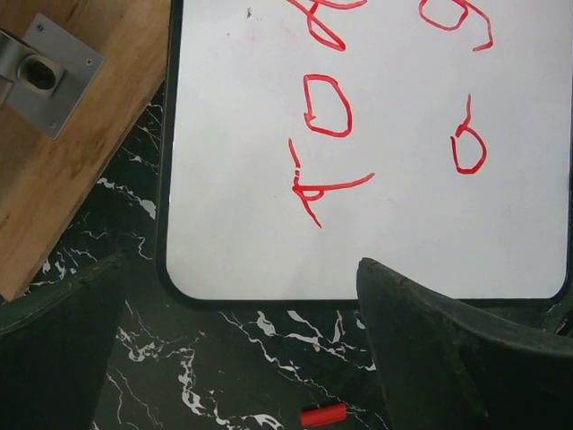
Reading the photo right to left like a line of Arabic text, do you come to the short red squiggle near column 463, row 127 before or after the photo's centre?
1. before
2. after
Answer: 1
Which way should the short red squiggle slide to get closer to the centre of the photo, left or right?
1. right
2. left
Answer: 2
